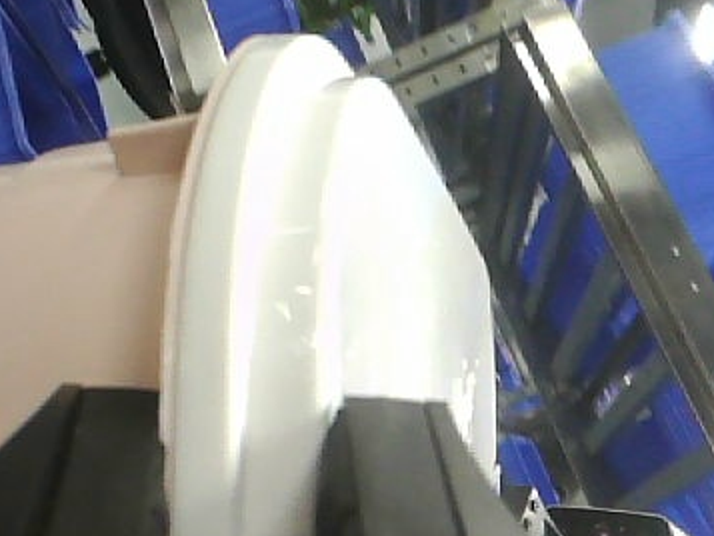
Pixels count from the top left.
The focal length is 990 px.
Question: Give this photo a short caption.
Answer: Gripper at a shiny white rim

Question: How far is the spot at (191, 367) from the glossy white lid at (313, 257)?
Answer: 22 millimeters

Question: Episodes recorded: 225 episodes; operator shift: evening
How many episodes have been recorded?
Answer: 225 episodes

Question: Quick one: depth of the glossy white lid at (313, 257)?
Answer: 118 millimeters

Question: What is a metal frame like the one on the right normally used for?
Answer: A metal frame like that is normally used to support or hold up equipment or shelves.

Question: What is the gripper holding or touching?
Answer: Its dark fingers appear to be gripping the edge of a glossy white, lid-like object.

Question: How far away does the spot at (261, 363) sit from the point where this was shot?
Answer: 106 millimeters

